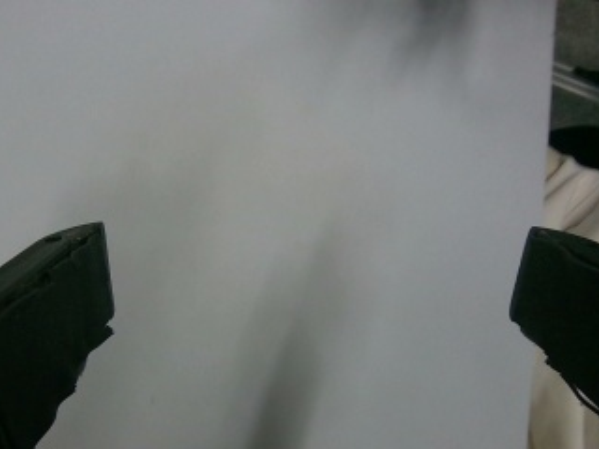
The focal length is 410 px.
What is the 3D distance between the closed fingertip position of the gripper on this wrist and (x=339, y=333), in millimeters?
74

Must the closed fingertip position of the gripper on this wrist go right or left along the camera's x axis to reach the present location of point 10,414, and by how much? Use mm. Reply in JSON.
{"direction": "left", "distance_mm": 45}

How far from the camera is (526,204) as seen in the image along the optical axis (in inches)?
8.77

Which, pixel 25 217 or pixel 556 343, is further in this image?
pixel 25 217

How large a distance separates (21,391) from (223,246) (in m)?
0.121

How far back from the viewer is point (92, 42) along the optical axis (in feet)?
0.687

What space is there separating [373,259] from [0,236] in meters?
0.163

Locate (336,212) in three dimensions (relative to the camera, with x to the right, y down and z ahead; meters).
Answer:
(0.017, -0.006, 0.197)

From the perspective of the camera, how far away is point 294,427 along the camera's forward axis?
158 millimetres

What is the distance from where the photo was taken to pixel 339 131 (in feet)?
0.712

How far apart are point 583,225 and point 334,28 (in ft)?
0.658

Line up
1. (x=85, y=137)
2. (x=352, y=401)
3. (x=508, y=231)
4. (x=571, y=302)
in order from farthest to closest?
(x=508, y=231), (x=85, y=137), (x=352, y=401), (x=571, y=302)

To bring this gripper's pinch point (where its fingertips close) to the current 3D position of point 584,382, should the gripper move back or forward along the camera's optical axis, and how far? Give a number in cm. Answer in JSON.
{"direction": "back", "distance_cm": 3.7}

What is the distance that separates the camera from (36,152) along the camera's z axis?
179mm

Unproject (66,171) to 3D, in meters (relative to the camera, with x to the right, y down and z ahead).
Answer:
(-0.106, -0.024, 0.178)

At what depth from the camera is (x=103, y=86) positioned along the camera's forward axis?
7.86 inches

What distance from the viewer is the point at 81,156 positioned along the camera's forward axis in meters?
0.183

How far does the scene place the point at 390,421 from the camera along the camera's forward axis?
166 mm

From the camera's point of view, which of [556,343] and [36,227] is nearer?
[556,343]

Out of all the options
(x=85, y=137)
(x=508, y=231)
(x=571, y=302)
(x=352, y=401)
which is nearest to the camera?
(x=571, y=302)

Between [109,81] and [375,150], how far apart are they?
14.2 centimetres

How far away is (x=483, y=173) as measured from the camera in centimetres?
22.5

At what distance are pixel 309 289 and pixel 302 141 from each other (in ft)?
0.253

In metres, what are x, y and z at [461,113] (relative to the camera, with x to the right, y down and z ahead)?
(0.092, -0.064, 0.239)

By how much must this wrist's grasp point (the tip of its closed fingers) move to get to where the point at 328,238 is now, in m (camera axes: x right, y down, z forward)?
(0.011, -0.001, 0.078)

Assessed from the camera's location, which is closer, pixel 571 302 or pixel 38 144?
pixel 571 302

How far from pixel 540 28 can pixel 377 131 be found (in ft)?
0.517
